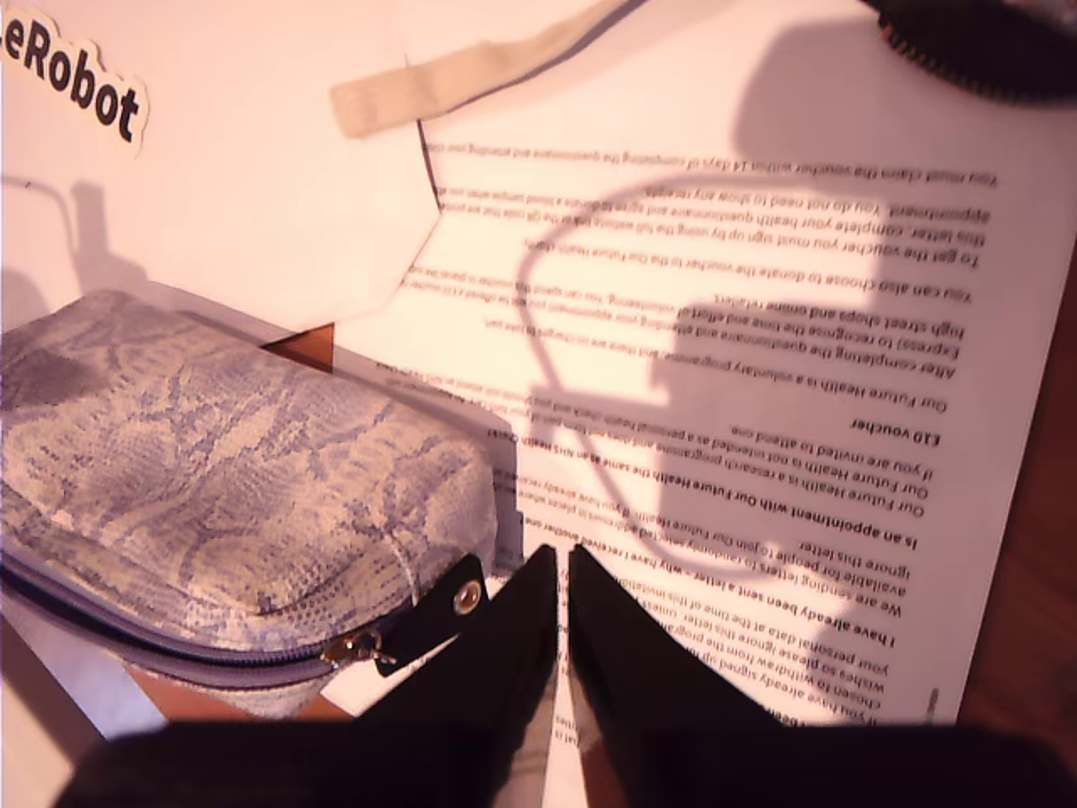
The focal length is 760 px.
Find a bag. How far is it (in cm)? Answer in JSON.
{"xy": [233, 514], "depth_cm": 20.0}
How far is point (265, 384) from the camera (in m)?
0.236
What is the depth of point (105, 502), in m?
0.202
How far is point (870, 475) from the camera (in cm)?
18.6
